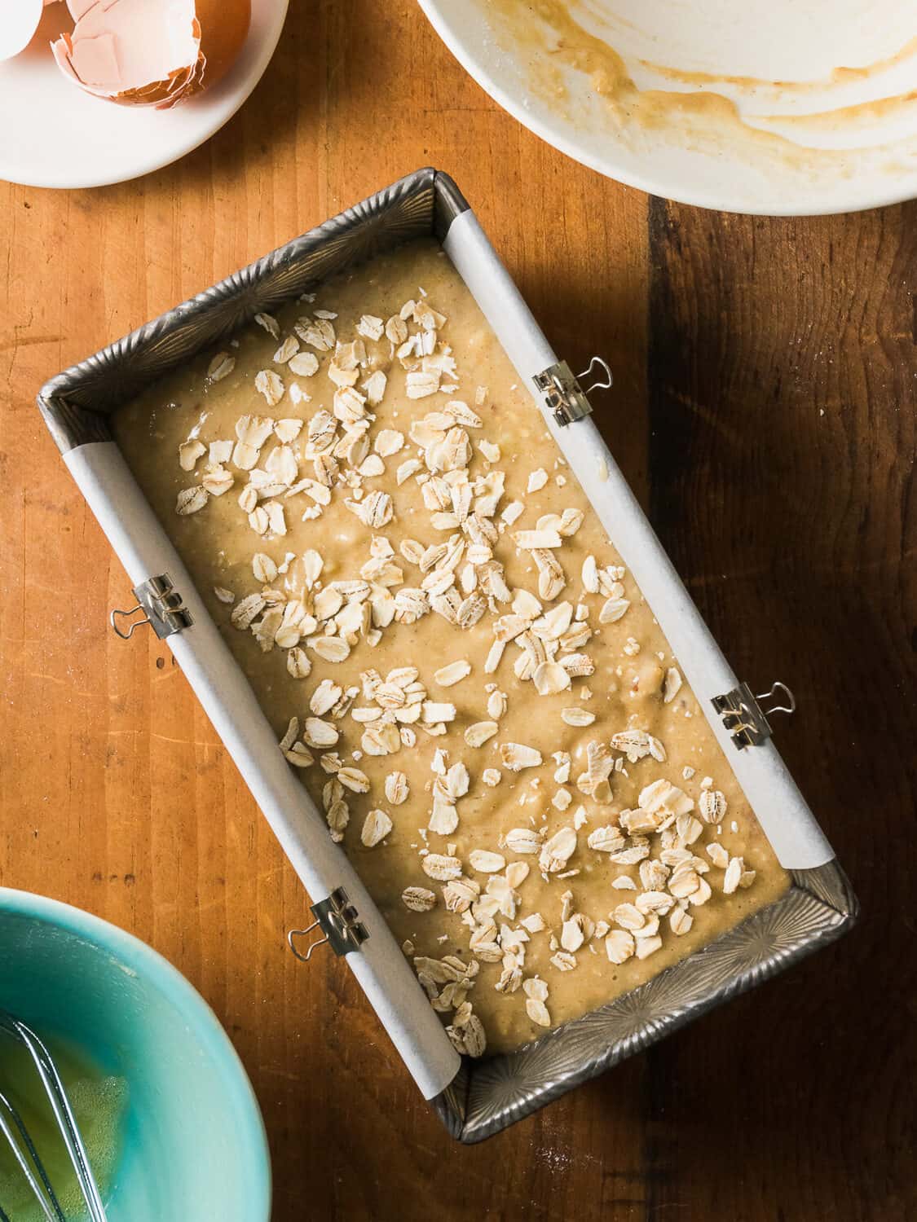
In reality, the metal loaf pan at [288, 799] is 13.1 cm wide.
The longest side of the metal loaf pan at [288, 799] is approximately 24.0 cm.
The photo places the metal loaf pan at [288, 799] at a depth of 45.2 cm.
